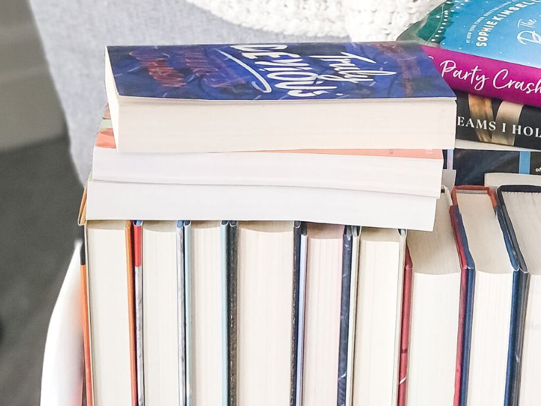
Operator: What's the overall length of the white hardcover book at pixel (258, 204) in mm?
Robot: 210 mm.
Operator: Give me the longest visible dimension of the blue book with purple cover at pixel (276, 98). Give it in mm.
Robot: 209 mm.
